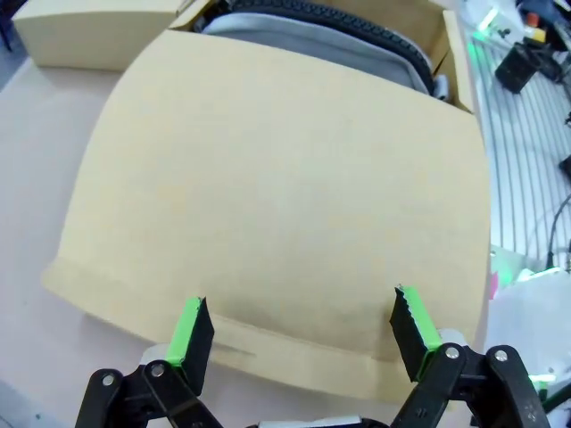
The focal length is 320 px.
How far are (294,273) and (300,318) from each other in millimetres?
23

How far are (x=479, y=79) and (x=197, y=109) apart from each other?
0.667 m

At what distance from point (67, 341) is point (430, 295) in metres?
0.249

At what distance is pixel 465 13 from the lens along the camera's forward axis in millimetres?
659

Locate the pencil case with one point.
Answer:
(330, 40)

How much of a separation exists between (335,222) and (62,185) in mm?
240

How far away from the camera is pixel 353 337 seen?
153 mm

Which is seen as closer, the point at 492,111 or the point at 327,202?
the point at 327,202

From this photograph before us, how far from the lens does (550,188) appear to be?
48.3 centimetres

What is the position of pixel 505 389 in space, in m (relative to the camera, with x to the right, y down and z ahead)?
(0.064, 0.050, 0.069)

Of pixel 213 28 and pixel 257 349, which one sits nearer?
pixel 257 349

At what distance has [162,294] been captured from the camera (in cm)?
15.3

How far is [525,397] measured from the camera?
63mm

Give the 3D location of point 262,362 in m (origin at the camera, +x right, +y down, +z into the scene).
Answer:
(-0.011, 0.068, 0.143)

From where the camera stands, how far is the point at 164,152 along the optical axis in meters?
0.167

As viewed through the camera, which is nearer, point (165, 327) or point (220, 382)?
point (165, 327)

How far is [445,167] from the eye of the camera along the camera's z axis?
176 mm

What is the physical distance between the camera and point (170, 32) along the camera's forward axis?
201 mm
